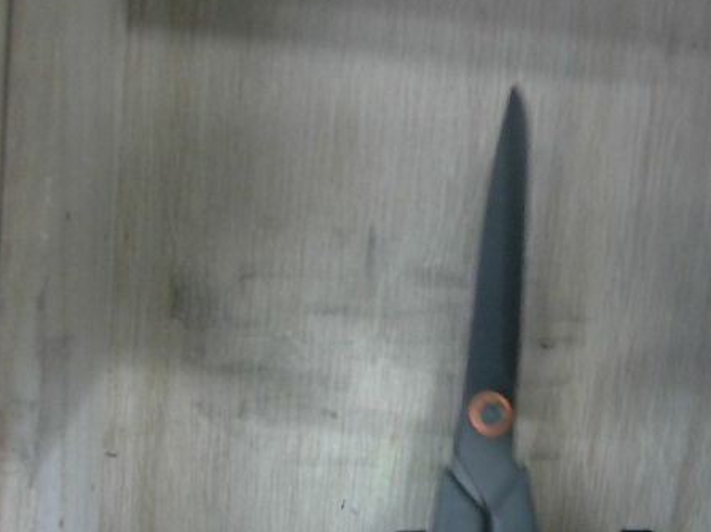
Q: Ranked by vertical place in the image, with rank 1 nearest the top edge, which of the blade or the whole scissors has the lower-numbered rank?
A: the blade
Q: Suppose a fan blew on the blade from the side that faces the centre of the picture. Which way would it get pushed, left or right?
A: right
Q: Suppose the picture is drawn on a screen starting at its bottom row. Which shows up first, the whole scissors or the blade?
A: the whole scissors
